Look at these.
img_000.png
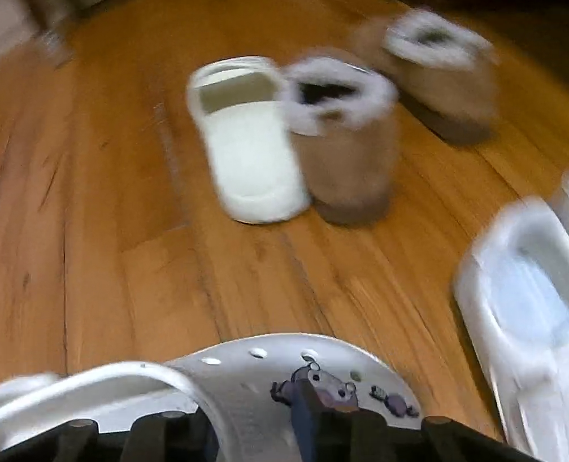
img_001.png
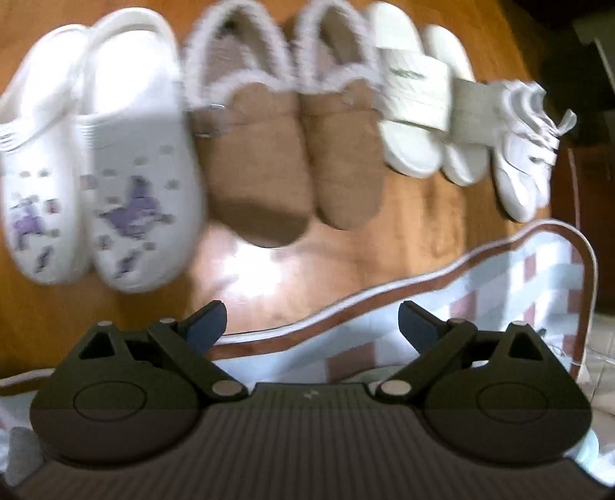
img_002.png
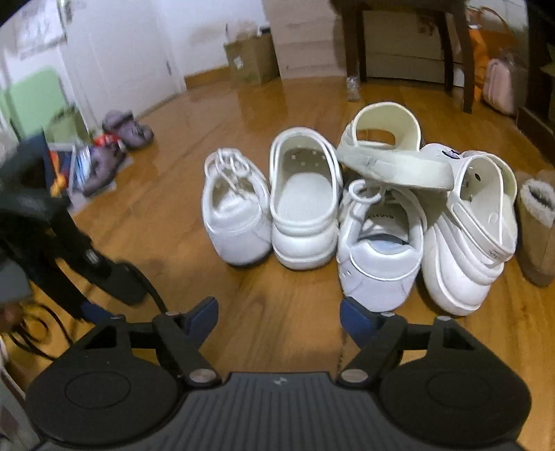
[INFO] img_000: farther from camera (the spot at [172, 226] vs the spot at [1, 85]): The spot at [1, 85]
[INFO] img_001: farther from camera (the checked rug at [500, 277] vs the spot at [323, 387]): The checked rug at [500, 277]
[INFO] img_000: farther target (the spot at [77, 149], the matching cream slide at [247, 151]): The spot at [77, 149]
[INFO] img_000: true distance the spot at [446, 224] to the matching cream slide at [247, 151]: 18.3 centimeters
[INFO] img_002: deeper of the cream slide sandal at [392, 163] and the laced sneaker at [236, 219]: The laced sneaker
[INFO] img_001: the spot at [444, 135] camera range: 37.0 centimeters
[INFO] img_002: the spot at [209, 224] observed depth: 29.3 centimeters
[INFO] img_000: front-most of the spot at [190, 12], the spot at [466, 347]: The spot at [466, 347]
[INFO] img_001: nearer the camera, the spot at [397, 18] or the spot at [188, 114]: The spot at [188, 114]
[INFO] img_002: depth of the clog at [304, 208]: 31.1 centimeters
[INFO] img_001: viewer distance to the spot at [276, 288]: 31.5 centimeters
